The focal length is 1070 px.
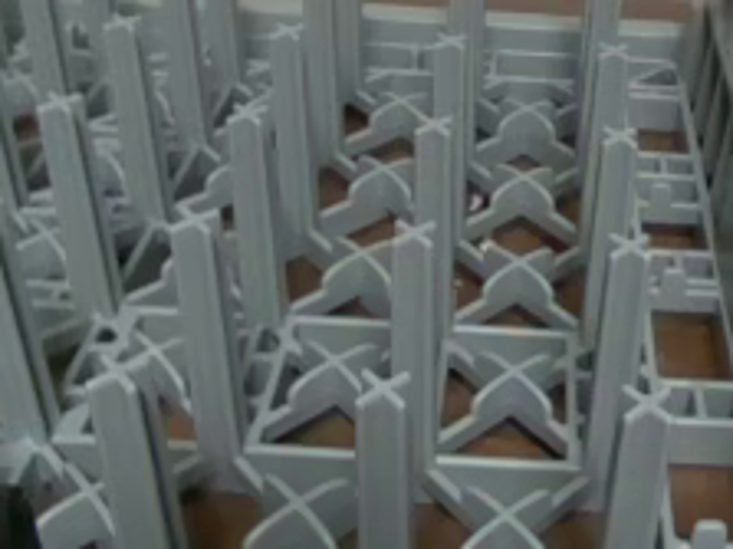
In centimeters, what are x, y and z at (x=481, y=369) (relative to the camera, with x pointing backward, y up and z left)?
(-33.2, -2.9, -3.6)

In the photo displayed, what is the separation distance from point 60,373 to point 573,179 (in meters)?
0.197

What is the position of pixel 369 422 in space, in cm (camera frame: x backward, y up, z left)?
(-21.9, -2.9, -0.2)

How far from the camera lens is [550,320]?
35.4cm

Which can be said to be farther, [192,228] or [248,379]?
[248,379]

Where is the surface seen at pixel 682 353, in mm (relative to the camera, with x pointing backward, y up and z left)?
(-345, -26, -104)

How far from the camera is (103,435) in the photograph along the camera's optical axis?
234mm

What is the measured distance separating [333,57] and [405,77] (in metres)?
0.084

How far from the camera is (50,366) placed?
0.354 metres

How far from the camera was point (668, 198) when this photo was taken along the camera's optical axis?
401mm

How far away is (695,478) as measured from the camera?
12.25 inches

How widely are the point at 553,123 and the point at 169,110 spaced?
15.9 centimetres

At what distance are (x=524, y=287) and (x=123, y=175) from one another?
158mm

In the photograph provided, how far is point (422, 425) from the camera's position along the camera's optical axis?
29.3 cm

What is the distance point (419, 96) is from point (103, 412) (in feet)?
0.943

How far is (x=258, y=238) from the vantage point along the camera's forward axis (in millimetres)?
328

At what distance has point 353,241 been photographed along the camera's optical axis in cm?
40.4

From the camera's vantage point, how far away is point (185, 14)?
0.407 metres

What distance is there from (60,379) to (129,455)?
11.9 cm
